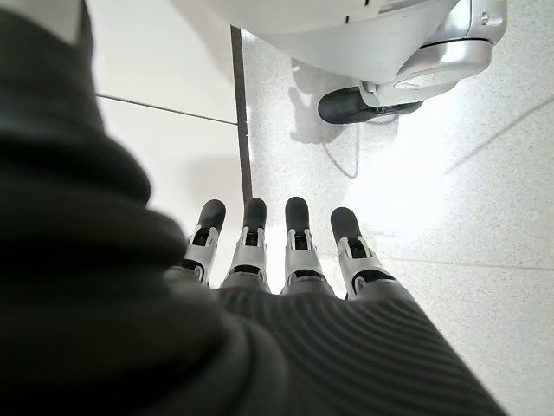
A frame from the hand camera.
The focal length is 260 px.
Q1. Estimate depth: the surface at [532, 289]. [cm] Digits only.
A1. 43.8

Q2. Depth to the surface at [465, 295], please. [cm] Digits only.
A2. 48.4

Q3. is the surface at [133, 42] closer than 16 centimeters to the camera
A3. no

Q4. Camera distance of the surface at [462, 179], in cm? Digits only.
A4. 45.5

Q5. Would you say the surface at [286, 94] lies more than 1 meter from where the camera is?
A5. no

